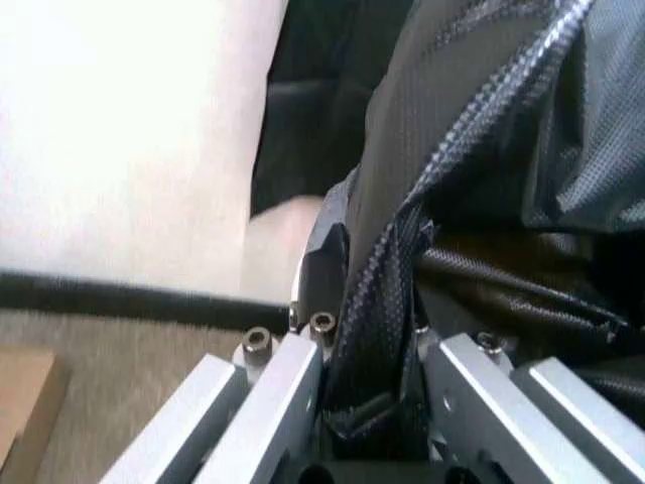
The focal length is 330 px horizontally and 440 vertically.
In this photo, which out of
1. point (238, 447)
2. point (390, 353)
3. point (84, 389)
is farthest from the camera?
point (84, 389)

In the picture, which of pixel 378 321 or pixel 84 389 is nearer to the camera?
pixel 378 321

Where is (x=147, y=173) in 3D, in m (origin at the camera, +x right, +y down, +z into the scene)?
(-0.188, -0.057, 0.351)

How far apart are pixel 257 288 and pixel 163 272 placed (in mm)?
127

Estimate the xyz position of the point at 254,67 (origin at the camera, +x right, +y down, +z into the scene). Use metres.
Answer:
(-0.065, -0.130, 0.316)

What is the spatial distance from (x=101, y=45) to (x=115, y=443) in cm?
32.0

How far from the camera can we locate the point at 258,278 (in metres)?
0.469

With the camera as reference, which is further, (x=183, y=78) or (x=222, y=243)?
(x=222, y=243)

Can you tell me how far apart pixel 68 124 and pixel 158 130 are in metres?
0.083

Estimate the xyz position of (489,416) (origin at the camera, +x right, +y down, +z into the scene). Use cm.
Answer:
(3.4, 2.6, 6.6)

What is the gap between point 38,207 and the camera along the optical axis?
13.79 inches

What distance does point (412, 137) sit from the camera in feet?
0.250

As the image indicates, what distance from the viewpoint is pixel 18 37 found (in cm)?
27.3

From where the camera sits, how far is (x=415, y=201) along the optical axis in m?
0.074

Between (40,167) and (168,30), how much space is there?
0.586 ft

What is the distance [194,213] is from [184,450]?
13.83 inches

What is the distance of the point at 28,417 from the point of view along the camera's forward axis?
31.2 centimetres

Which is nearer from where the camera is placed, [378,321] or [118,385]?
[378,321]

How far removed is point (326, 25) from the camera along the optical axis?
25.8cm

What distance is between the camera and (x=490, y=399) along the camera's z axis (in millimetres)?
67

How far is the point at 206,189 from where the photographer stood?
14.71 inches

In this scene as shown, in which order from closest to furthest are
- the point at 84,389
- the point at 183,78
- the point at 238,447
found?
the point at 238,447, the point at 183,78, the point at 84,389
